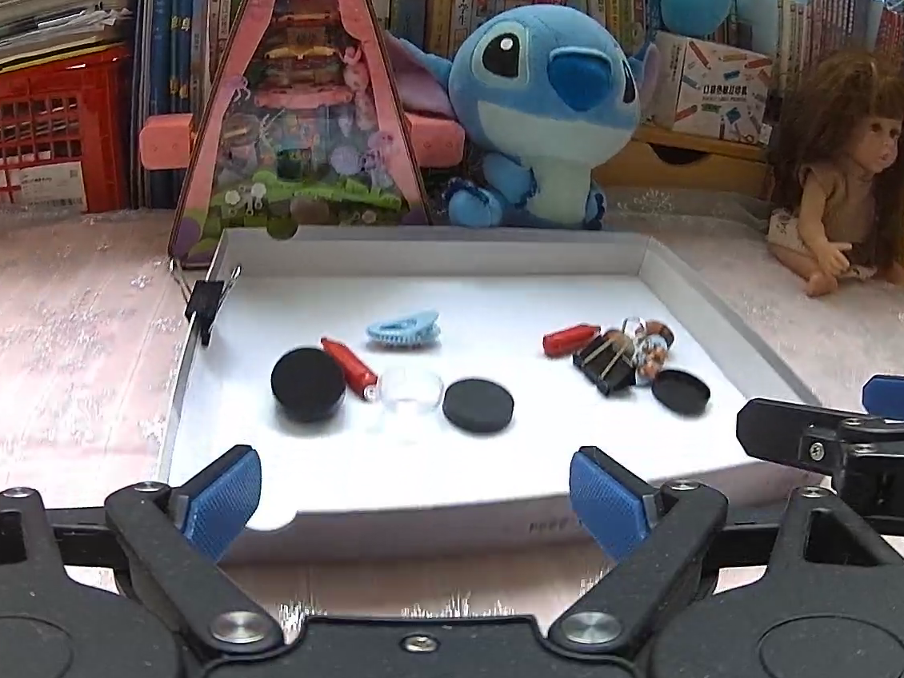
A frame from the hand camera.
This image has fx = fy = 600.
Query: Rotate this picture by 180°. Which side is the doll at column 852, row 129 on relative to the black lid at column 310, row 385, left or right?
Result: left
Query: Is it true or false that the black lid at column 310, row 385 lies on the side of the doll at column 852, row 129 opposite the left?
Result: false
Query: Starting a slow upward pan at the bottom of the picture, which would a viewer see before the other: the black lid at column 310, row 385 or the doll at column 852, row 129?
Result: the black lid
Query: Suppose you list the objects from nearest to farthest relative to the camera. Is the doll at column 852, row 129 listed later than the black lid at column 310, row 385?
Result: yes
